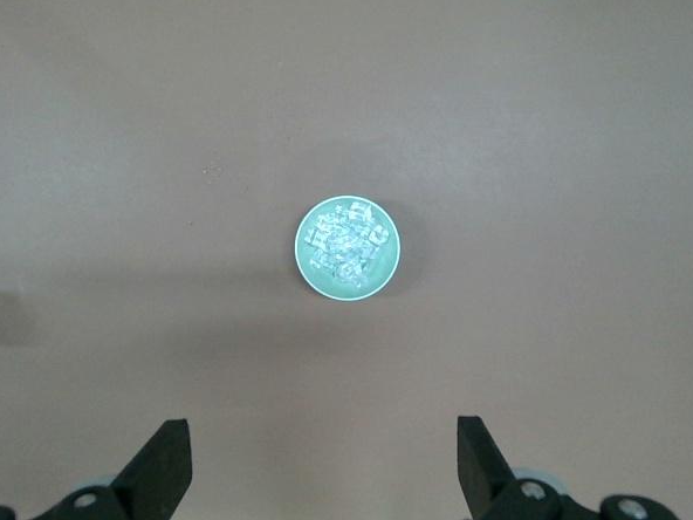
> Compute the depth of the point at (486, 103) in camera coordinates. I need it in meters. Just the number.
0.596
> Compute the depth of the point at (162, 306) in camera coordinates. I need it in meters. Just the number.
0.660
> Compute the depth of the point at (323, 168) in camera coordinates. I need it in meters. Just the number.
0.620
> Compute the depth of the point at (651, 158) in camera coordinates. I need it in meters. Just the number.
0.593
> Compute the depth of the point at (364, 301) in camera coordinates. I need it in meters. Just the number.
0.642
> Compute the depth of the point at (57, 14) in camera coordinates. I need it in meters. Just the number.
0.613
